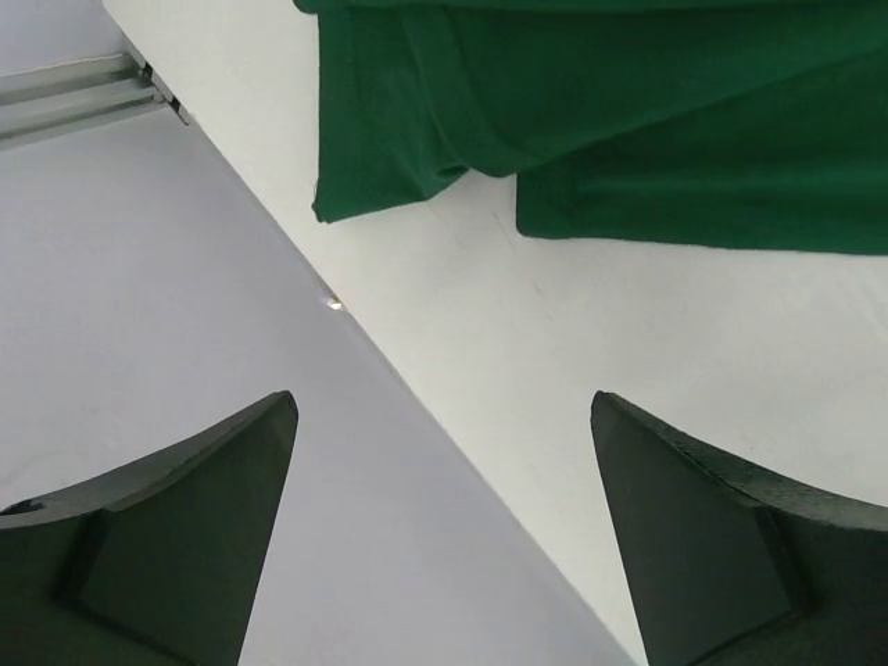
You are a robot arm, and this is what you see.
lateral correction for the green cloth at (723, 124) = Right.
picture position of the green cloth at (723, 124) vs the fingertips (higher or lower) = Higher.
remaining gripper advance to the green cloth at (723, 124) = 0.086 meters.
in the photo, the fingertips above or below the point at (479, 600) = Above.
